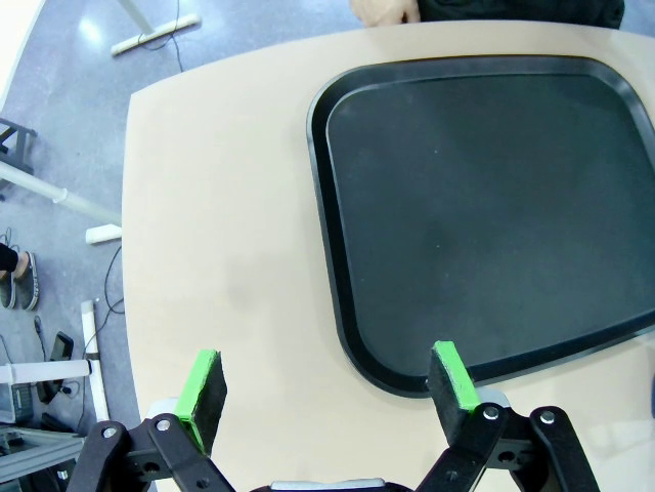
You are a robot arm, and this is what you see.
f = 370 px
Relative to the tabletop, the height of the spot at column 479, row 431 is 18.1 centimeters.
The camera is 27.5 centimeters above the tabletop.
